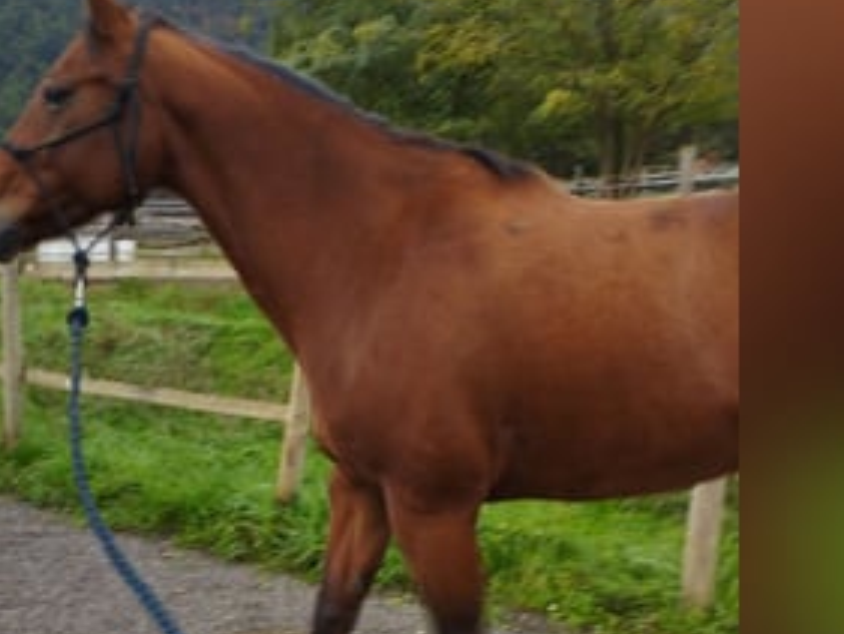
[request] Looking at this photo, is the bay horse located at x=400, y=313 farther from the camera than the wooden fence post located at x=698, y=497?
1: No
2: Yes
[reply] 1
[request] Quick one: depth of the spot at pixel x=400, y=317?
1: 3.40 metres
2: 2.01 metres
[reply] 1
[request] Distance between the bay horse located at x=400, y=313 and the wooden fence post located at x=698, y=497 please
1: 1.81 metres
2: 3.32 metres
3: 0.99 metres
[reply] 1
[request] distance camera the spot at pixel x=602, y=341
1: 3.32 metres
2: 6.39 metres
[reply] 1
[request] I'd like the distance from the camera to the spot at pixel x=382, y=193.
1: 4.96 metres
2: 7.08 metres
3: 10.11 metres
4: 3.48 metres
[reply] 4
[request] depth of the spot at pixel x=695, y=298
1: 2.11 metres
2: 1.35 metres
3: 3.29 metres
[reply] 3
